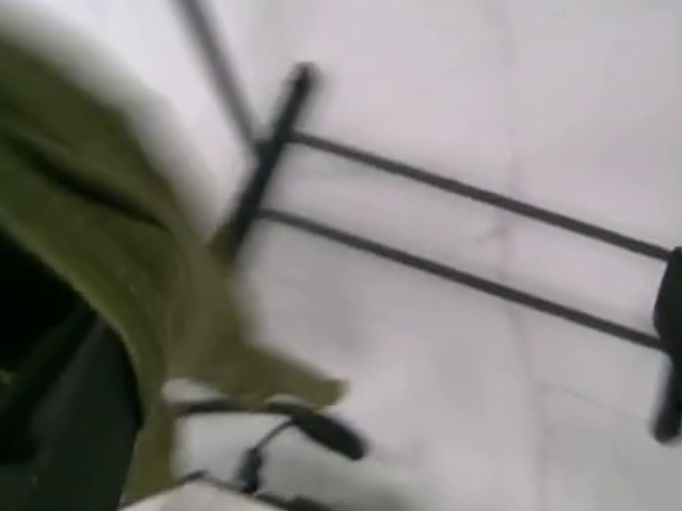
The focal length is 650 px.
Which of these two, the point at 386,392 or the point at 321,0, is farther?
the point at 321,0

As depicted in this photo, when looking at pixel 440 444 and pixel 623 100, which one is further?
pixel 623 100

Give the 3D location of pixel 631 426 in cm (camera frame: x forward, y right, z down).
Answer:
(90.8, 42.7, 25.1)

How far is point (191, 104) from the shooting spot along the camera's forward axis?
1134mm

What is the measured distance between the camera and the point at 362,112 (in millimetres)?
1106

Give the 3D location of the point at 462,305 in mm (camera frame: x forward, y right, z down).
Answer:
(984, 189, 77)

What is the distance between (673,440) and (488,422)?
26.6 cm

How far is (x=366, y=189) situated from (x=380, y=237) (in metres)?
0.087

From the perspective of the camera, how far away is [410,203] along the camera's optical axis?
1.044 meters

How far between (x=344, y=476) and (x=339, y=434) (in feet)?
0.196

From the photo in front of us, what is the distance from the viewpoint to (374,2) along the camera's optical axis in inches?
46.44

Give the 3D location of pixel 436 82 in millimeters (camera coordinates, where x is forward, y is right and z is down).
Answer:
(1117, 166, -299)

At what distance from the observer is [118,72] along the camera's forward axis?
1.166 meters

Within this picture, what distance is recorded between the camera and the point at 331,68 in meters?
1.140

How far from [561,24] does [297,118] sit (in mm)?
501

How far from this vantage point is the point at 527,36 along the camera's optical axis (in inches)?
44.69

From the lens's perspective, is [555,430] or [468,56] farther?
[468,56]

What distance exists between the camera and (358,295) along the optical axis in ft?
3.289

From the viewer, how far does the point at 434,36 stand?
1148mm

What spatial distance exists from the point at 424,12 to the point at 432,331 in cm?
58.4

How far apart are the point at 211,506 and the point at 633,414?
24.26 inches
